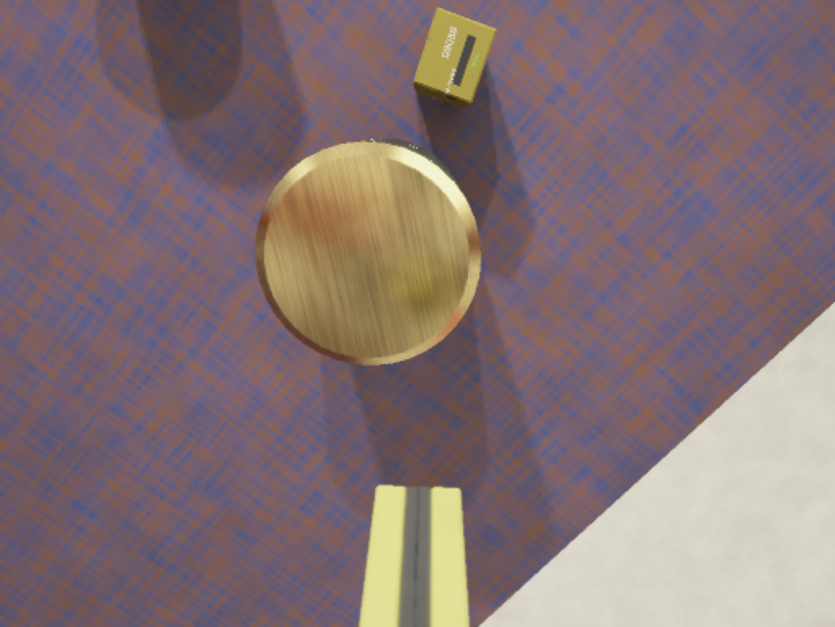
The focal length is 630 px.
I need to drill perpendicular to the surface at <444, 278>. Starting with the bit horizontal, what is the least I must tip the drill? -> 90 deg
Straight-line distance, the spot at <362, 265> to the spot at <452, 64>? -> 3 inches
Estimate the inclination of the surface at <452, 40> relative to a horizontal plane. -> 0 deg
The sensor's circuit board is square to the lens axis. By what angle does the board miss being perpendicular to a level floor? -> 74 deg
